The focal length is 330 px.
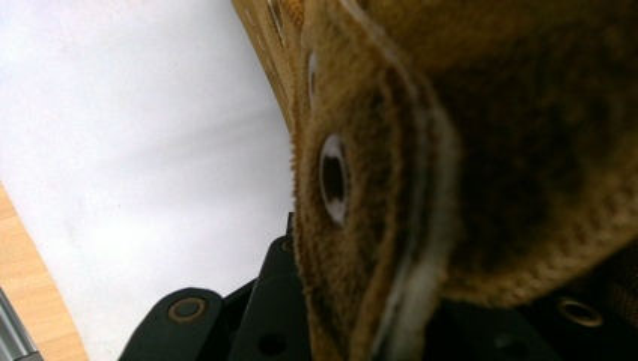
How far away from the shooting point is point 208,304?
0.064 metres

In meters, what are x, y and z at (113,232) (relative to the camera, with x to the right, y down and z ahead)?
(-0.110, 0.028, 0.175)

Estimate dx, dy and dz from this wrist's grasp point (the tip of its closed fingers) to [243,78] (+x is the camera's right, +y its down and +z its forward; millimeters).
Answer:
(-48, -57, 50)

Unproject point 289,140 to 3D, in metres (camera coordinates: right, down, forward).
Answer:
(-0.014, -0.020, 0.170)

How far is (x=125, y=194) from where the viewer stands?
17.1 cm

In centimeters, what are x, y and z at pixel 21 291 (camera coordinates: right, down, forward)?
(-16.9, 6.4, 18.5)

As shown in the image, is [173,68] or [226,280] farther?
[226,280]

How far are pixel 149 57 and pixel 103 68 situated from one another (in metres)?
0.023

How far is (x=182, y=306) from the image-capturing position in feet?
0.208

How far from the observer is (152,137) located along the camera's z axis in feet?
0.544

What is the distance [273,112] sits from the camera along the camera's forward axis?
0.549ft

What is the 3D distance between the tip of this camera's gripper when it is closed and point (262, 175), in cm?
7.4

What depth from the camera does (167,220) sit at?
17.5cm

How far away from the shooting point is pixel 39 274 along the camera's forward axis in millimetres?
182

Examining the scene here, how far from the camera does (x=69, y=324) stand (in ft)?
0.622

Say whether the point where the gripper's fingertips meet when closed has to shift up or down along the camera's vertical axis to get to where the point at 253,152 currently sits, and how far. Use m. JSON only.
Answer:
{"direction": "up", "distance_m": 0.021}

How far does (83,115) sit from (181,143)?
49 mm

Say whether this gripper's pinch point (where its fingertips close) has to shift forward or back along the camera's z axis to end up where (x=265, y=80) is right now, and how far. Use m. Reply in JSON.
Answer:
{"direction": "forward", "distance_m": 0.051}

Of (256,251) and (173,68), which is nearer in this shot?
(173,68)

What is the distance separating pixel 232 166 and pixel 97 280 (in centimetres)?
10.1

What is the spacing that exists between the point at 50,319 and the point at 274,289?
199mm

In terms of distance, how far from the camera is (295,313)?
61 mm

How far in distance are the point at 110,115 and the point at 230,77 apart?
6.3 cm

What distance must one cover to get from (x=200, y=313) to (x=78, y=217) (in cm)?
15.3
